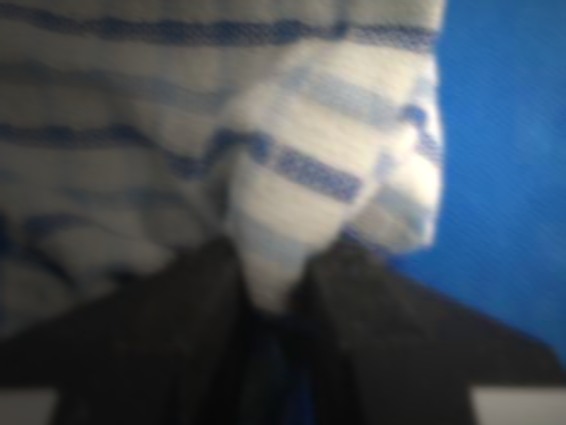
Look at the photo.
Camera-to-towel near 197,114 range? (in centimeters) Approx. 13.9 cm.
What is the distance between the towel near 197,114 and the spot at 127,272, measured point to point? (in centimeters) Approx. 3.1 cm.
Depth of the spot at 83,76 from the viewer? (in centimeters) Approx. 14.1 cm.
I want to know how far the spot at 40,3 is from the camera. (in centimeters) Approx. 14.2 cm.
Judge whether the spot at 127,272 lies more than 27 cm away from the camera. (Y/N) N.
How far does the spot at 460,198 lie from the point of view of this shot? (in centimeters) Approx. 14.9 cm.
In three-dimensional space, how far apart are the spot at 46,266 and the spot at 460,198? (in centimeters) Approx. 7.8 cm.
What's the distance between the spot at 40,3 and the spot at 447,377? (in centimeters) Approx. 10.5 cm.
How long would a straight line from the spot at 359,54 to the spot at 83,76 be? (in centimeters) Approx. 5.0 cm.
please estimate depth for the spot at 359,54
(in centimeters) Approx. 12.9 cm.
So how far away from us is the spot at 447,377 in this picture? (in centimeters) Approx. 7.7 cm.
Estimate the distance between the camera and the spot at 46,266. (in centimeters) Approx. 14.1 cm.
